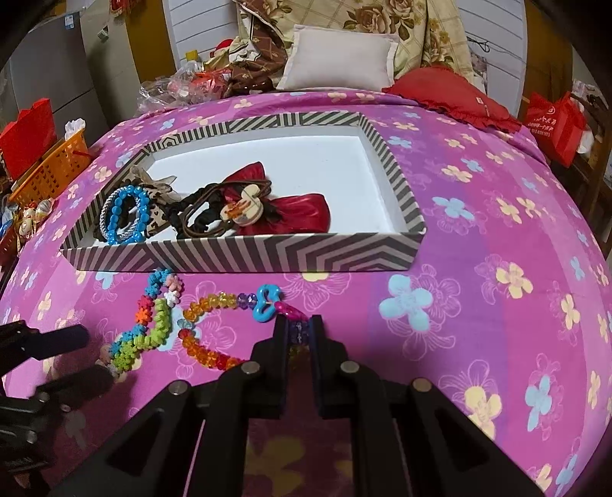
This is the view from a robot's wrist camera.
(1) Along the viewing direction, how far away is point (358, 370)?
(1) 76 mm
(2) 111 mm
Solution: 1
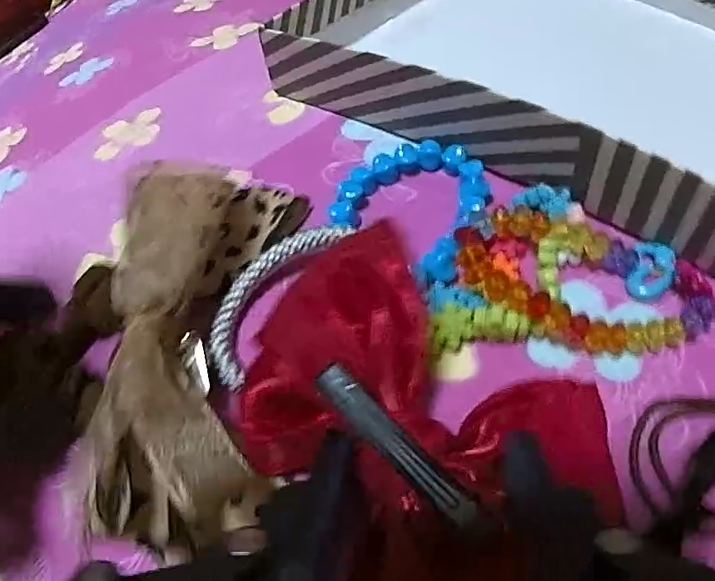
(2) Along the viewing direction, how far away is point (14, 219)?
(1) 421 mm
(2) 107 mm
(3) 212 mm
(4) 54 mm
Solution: 3
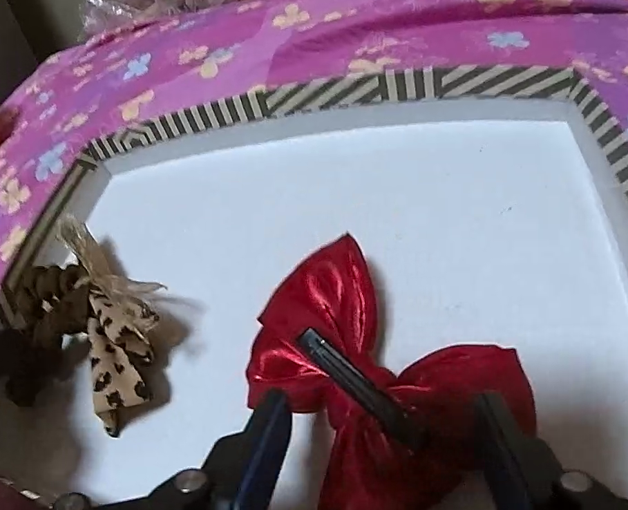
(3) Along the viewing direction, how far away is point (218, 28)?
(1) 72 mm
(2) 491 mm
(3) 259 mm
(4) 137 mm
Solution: 2
